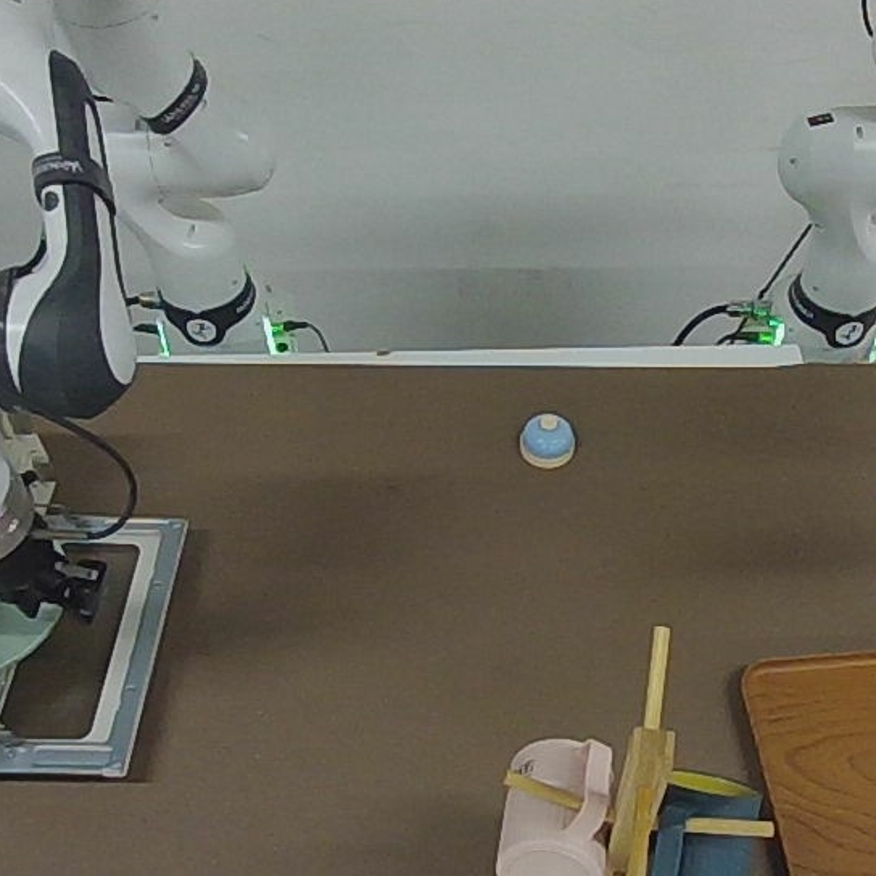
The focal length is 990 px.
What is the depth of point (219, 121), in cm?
106.9
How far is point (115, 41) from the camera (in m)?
0.949
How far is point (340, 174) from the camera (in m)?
1.703
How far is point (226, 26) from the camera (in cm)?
150.0
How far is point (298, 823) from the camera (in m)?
0.899
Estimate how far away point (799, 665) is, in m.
0.991
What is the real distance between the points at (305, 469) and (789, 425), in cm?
57.8
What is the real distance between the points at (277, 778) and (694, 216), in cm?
133.9
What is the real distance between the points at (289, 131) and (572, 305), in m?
0.617
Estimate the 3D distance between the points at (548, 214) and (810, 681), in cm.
111.6
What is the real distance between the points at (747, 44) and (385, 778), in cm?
128.7
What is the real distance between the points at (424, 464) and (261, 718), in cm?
35.4
